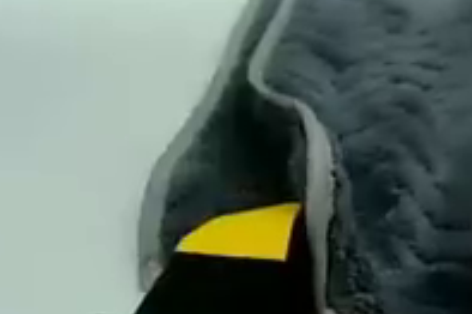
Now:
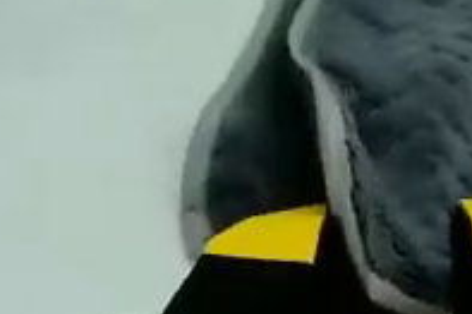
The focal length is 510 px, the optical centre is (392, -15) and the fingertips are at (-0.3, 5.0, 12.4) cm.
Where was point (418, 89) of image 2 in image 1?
[378, 123]
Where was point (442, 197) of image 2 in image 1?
[407, 233]
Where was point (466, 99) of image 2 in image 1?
[429, 129]
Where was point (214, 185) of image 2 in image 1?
[169, 238]
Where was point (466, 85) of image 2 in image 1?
[428, 114]
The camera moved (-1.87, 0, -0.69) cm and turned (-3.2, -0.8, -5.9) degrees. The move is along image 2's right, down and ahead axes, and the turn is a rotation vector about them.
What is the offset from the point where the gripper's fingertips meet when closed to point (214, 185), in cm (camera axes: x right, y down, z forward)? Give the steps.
In image 1: (169, 238)
Lens distortion: too large to triangulate
Depth ≈ 14.5 cm
Right of the camera ≈ -5.6 cm
Down from the camera ≈ 6.3 cm
Offset = (right, down, depth) - fingertips = (-5.6, 6.3, 14.5) - (-0.3, 5.0, 12.4) = (-5.3, 1.3, 2.1) cm
Between the fingers? no
